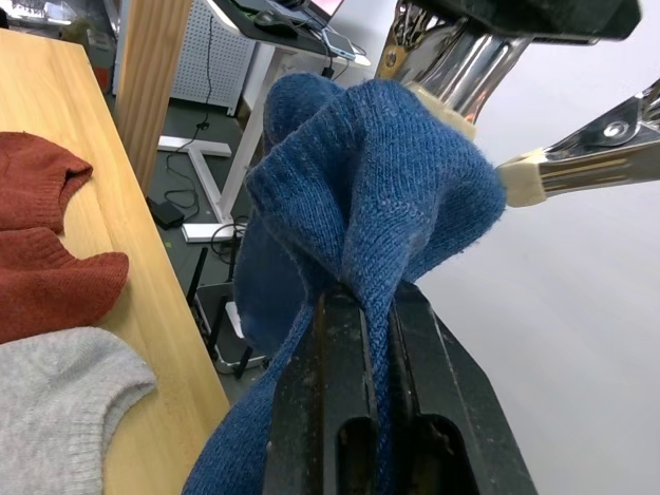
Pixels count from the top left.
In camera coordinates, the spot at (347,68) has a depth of 44 in.
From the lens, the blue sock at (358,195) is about 3 in away.
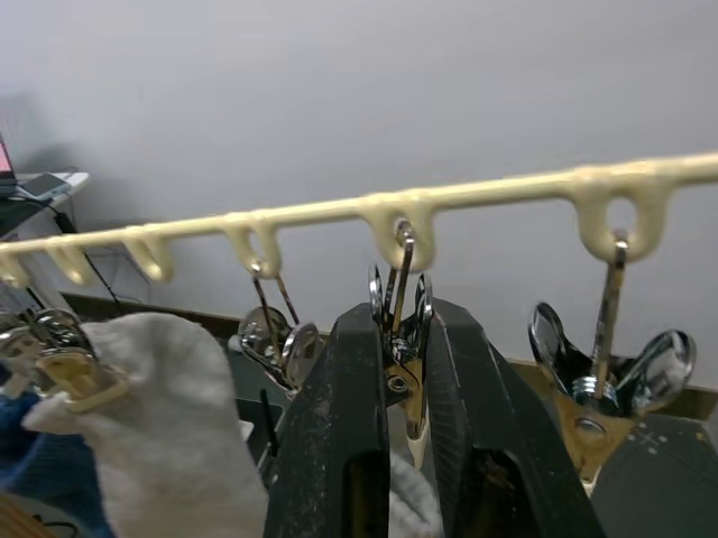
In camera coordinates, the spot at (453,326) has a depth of 3 in.
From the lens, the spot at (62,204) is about 37 in away.
